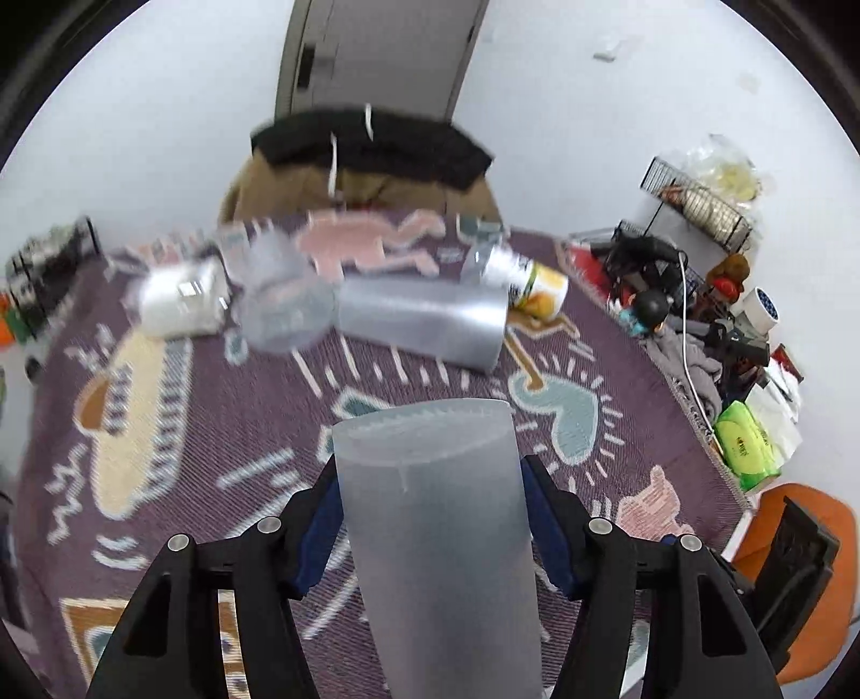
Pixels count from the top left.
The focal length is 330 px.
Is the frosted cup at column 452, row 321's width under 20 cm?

yes

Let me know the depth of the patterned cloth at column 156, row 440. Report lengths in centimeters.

In camera coordinates, the patterned cloth at column 156, row 440 has a depth of 19.8 cm.

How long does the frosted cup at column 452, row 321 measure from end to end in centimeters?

The longest side of the frosted cup at column 452, row 321 is approximately 14.8 cm.

